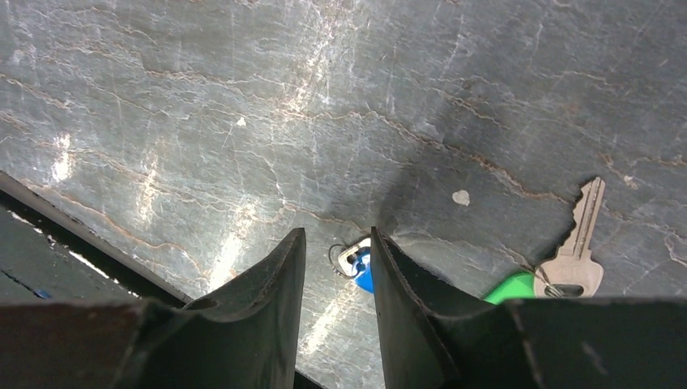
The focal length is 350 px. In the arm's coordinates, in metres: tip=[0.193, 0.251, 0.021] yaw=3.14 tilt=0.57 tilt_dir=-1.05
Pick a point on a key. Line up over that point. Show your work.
Key: at (571, 271)
Spot straight below the gripper: (344, 225)
Gap right in the image ≈ 0.092 m
Gap up in the image ≈ -0.006 m
Image right, in the arm's axes = (cos(yaw), sin(yaw)) = (cos(3.14), sin(3.14)) = (-1.000, 0.002)
Image up, in the arm's axes = (-sin(yaw), cos(yaw)) = (-0.002, -1.000)
Move = gap right × image right + gap up × image up = 0.092 × (-1.000, 0.002) + (-0.006) × (-0.002, -1.000) = (-0.092, 0.006) m
Goal = tip + move = (0.193, 0.251) + (-0.092, 0.006) = (0.101, 0.257) m
Length of the move = √((-0.092)² + 0.006²) = 0.092 m
Already lined up (within 0.02 m)? 0.092 ≥ 0.02, so no
